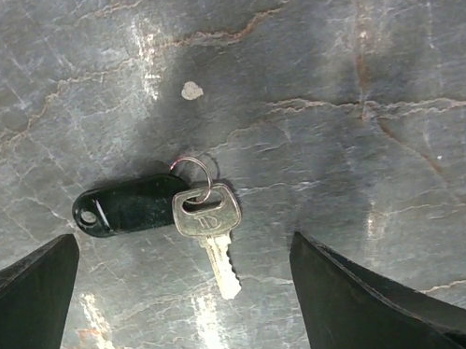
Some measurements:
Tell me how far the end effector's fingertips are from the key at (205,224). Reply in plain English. The gap from the gripper tips to the key at (205,224) is around 1 centimetre.
